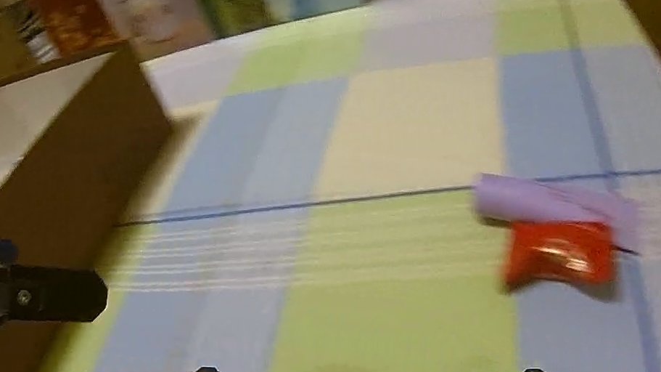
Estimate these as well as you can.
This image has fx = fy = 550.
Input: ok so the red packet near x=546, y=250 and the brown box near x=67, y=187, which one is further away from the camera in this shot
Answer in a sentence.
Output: Of the red packet near x=546, y=250 and the brown box near x=67, y=187, the one farther from the camera is the brown box.
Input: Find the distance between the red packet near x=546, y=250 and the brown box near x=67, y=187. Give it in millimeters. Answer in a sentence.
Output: The distance separating the red packet near x=546, y=250 and the brown box near x=67, y=187 is roughly 364 millimeters.
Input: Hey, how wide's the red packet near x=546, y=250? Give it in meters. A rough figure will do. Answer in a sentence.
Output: A grasp on the red packet near x=546, y=250 requires a jaw opening of about 0.03 meters.
